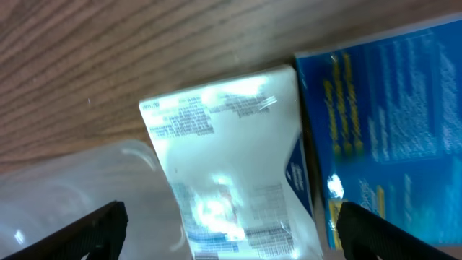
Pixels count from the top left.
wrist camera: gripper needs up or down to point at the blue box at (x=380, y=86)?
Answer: up
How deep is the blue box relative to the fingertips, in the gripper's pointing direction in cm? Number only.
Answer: 3.2
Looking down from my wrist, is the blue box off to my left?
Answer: no
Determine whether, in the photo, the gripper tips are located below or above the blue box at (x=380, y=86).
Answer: below
